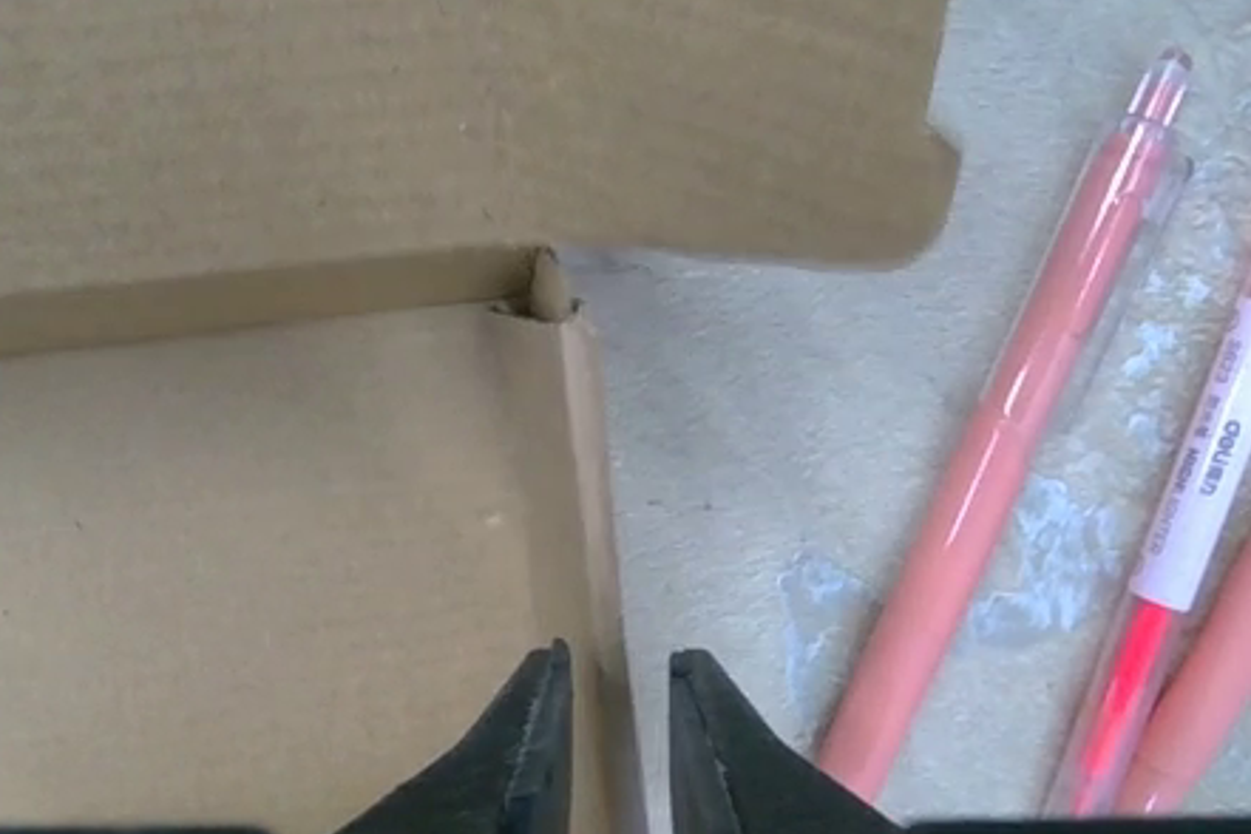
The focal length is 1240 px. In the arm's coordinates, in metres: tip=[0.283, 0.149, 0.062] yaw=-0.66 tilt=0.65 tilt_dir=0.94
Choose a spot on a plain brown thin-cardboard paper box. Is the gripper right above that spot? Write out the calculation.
Plain brown thin-cardboard paper box: pixel (9, 43)
Going straight down, the gripper lands at: (632, 533)
Gap right in the image ≈ -0.054 m
Gap up in the image ≈ 0.065 m
Image right, in the arm's axes = (cos(yaw), sin(yaw)) = (cos(-0.66), sin(-0.66)) = (0.790, -0.613)
Image up, in the arm's axes = (-sin(yaw), cos(yaw)) = (0.613, 0.790)
Move = gap right × image right + gap up × image up = -0.054 × (0.790, -0.613) + 0.065 × (0.613, 0.790) = (-0.003, 0.084) m
New position = tip + move = (0.283, 0.149) + (-0.003, 0.084) = (0.280, 0.233) m
Distance to move = √((-0.003)² + 0.084²) = 0.084 m
Lined up (within 0.02 m)? 0.084 ≥ 0.02, so no
